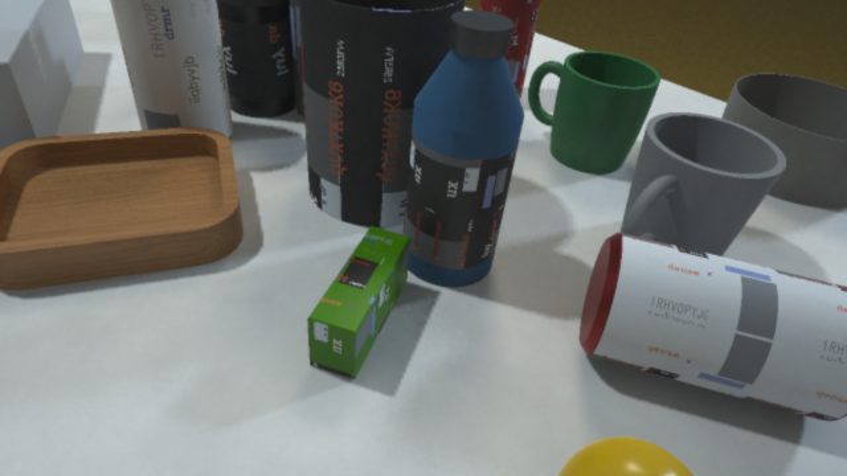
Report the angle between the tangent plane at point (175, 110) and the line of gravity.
Around 0°
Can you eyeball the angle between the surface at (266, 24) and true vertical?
Around 1°
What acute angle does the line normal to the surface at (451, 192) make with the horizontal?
Around 0°
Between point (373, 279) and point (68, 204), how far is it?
Around 21.2 centimeters
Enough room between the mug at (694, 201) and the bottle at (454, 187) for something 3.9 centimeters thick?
Yes
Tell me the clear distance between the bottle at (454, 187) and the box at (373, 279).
Around 0.7 centimeters
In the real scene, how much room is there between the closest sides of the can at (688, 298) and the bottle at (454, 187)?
Around 5.7 centimeters
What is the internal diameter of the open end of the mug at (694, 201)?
Around 7.1 centimeters
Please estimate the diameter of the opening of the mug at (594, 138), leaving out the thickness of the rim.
Around 6.6 centimeters
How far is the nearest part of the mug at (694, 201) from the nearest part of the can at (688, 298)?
Around 1.4 centimeters
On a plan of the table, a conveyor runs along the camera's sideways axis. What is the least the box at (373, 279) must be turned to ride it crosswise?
Around 14°
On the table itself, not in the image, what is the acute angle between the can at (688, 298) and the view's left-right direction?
Around 16°
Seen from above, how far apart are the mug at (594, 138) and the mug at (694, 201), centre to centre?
Around 12.1 centimeters
